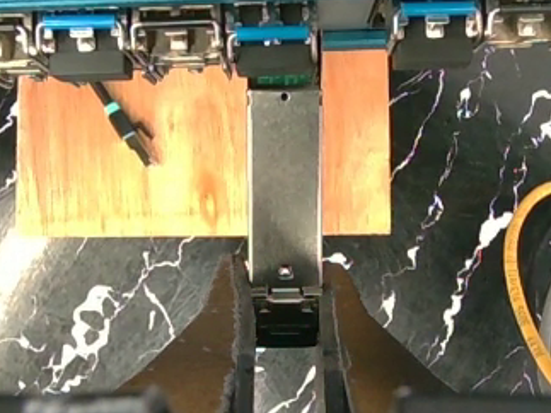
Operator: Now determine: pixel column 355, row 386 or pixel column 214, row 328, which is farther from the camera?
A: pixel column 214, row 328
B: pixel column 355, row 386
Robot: A
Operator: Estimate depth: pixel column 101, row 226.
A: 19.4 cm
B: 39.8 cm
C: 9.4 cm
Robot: B
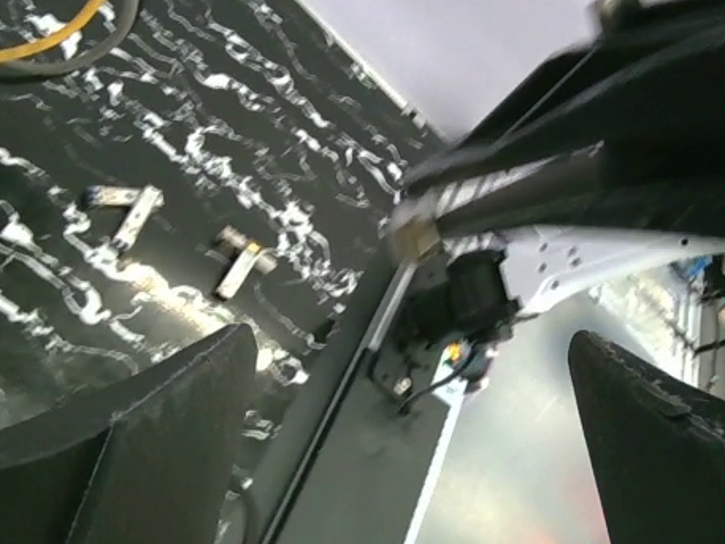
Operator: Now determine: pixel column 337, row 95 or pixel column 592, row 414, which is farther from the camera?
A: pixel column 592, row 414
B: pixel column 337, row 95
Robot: B
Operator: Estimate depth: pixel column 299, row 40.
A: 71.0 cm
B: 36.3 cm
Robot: A
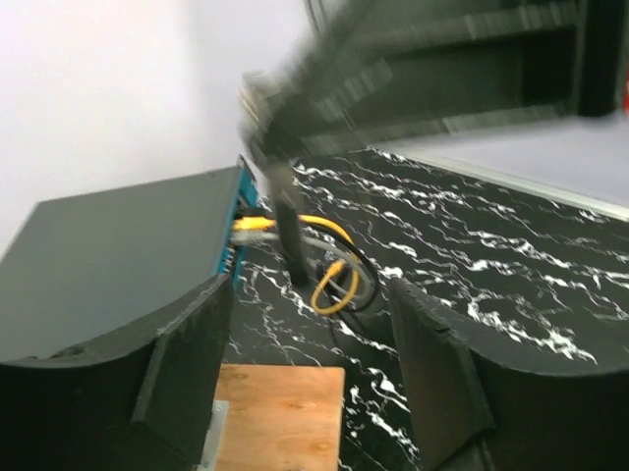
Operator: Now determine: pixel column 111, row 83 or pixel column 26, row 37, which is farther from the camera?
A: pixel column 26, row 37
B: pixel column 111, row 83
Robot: B
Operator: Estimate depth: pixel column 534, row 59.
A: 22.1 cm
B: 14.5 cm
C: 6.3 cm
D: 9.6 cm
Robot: D
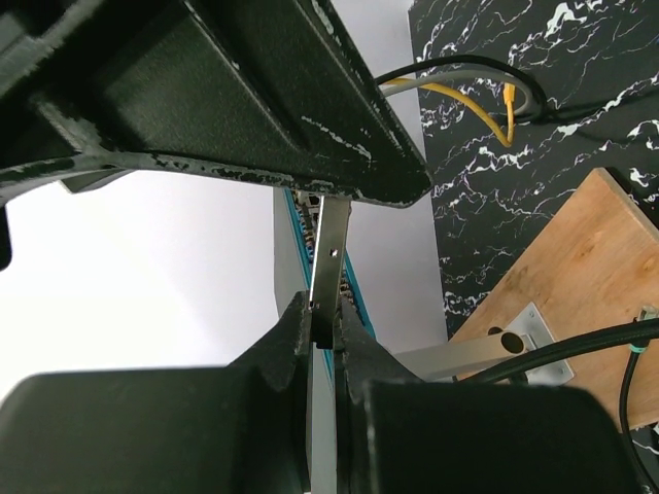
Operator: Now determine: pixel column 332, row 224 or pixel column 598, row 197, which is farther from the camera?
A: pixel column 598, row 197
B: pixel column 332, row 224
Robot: A
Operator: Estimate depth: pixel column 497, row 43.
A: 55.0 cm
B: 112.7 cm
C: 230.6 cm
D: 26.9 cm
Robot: A
